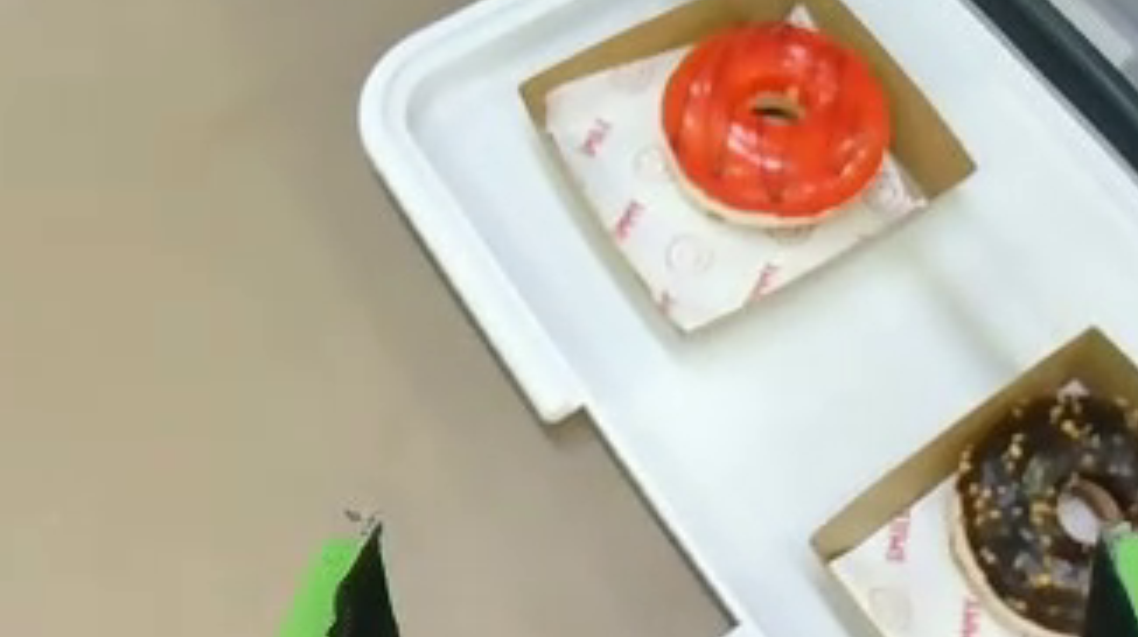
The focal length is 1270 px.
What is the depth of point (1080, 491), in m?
0.432
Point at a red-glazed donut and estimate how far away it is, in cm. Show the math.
Location: (772, 110)
Edges: (663, 122), (887, 122)
Span in the image = 887 − 663 = 224 px
Real span ≈ 9.0 cm
Distance = focal length × real span / span in the image = 1270 × 9.0 / 224 = 51.0 cm
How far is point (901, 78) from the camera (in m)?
0.515
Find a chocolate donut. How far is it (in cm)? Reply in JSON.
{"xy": [1076, 449], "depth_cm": 43.7}
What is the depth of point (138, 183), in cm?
51.2
